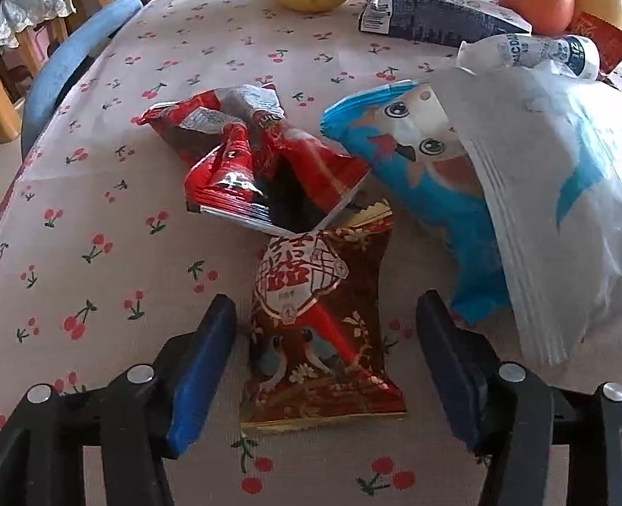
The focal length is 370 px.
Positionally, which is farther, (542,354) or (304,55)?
(304,55)

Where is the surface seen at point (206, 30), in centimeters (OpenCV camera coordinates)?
(-8.7, -17.6, 25.2)

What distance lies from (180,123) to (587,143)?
16.3 cm

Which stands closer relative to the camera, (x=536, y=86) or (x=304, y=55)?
(x=536, y=86)

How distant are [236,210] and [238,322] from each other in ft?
0.129

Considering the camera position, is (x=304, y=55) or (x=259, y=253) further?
(x=304, y=55)

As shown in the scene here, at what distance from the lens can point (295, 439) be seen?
0.105 meters

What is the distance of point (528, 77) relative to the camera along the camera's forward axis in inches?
4.00

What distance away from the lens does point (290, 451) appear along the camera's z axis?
0.104 metres

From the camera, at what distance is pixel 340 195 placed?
0.124 meters

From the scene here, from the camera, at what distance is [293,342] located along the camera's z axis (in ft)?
0.329

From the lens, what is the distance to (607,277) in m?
0.081

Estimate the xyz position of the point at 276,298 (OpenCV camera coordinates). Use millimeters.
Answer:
(-10, 13, 105)

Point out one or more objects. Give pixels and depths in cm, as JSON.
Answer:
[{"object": "cherry-print tablecloth", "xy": [138, 271], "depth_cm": 13.9}, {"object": "dark red snack wrapper", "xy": [325, 356], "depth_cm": 9.8}, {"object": "blue chair", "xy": [71, 71], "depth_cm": 23.1}, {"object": "blue owl wrapper", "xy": [410, 174], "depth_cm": 11.8}]

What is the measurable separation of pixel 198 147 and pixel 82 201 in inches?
2.78

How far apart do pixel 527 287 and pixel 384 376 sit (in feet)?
0.154

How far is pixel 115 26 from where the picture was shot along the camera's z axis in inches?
10.89

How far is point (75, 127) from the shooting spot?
19.4cm
